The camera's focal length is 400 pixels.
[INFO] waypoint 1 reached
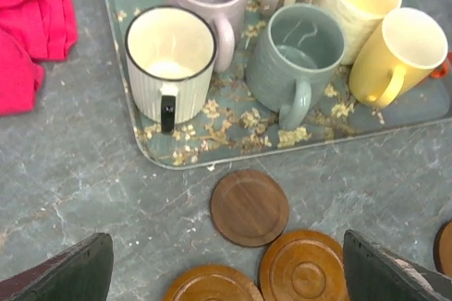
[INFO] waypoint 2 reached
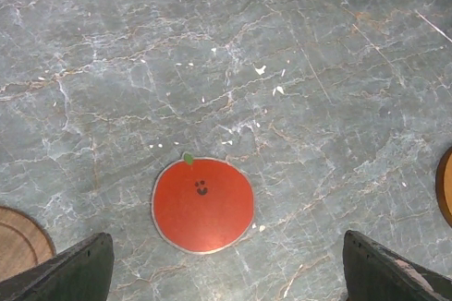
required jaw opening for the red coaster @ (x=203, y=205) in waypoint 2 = 8.8cm
